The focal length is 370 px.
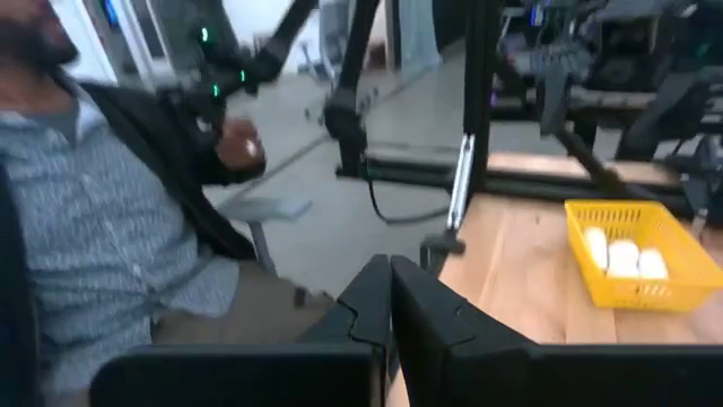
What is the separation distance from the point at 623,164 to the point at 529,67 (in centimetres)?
64.9

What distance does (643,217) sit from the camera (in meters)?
0.47

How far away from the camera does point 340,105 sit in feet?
2.19

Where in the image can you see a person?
(102, 226)

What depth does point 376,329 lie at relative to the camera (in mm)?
63

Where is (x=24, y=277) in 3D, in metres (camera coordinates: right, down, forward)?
(-0.433, 0.093, 0.470)

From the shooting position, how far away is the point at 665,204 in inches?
21.33

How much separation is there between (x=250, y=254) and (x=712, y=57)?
84.0 cm

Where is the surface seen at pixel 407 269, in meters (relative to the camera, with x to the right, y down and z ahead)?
(0.013, 0.016, 0.094)

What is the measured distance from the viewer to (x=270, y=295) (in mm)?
795

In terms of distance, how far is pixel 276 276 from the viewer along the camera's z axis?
0.85 m

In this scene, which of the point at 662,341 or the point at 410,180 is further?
the point at 410,180

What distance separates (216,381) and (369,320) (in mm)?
34

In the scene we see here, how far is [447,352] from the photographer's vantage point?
60mm

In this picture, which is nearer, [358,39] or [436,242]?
[436,242]

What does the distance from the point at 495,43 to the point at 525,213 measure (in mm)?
263

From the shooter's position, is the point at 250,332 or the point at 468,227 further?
the point at 250,332

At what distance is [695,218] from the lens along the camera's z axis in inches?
19.84
